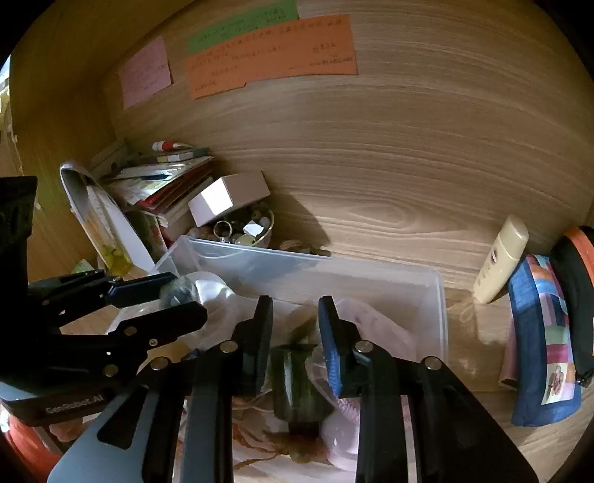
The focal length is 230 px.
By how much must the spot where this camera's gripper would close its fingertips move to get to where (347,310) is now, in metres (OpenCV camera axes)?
(0.043, 0.016, 0.050)

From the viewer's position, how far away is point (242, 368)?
0.071m

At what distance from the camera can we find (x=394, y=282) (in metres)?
0.174

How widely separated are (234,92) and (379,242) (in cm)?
24.7

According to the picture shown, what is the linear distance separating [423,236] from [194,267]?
0.884 ft

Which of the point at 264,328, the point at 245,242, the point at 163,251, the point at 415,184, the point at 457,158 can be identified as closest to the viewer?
the point at 264,328

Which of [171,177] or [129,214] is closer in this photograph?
[171,177]

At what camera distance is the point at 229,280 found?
0.261 m

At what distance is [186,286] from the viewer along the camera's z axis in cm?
14.6

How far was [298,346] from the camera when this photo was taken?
0.140 meters

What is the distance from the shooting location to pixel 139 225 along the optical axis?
26.2 cm

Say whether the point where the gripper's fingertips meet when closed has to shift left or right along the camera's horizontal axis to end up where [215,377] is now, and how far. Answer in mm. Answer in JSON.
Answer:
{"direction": "left", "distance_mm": 26}

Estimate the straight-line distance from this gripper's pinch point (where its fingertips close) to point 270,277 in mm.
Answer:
99

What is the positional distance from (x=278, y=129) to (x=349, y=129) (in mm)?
77

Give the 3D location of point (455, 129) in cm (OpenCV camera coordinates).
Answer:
(14.7, -10.6, 14.8)

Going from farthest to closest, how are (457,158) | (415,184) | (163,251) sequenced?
(163,251) → (415,184) → (457,158)

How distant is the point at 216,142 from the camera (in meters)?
0.265

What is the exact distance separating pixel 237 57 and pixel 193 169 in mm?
145

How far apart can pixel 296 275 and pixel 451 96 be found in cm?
22.2

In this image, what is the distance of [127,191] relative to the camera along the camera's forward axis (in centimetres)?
21.3

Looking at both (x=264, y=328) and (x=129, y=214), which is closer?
(x=264, y=328)

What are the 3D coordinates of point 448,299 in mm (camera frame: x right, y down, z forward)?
(174, 60, 210)

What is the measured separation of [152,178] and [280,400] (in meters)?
0.261

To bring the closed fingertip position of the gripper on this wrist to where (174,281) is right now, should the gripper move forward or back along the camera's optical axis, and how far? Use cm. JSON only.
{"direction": "forward", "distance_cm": 2.1}

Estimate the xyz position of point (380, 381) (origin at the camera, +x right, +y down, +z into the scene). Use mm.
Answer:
(27, 42, 59)

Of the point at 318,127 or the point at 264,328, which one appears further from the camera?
the point at 318,127

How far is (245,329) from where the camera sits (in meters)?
0.090
